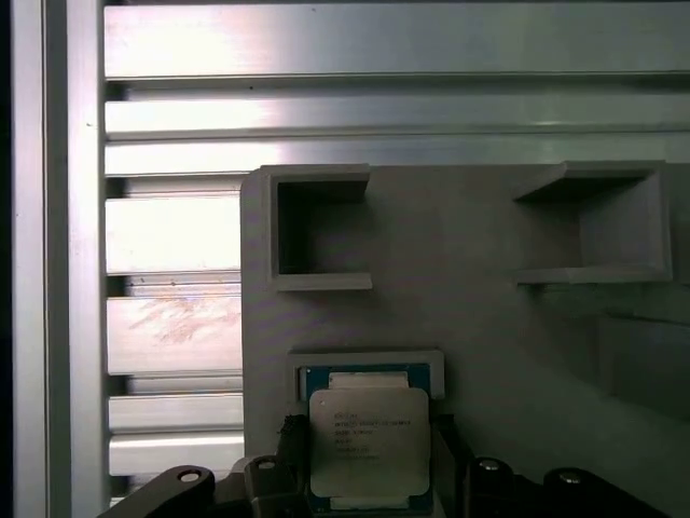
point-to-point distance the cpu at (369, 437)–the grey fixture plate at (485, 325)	6.2 centimeters
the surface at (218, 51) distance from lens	17.4 centimeters
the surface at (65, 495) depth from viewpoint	16.7 centimeters
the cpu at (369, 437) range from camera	15.0 centimeters
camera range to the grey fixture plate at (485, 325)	16.8 centimeters
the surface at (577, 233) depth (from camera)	16.9 centimeters
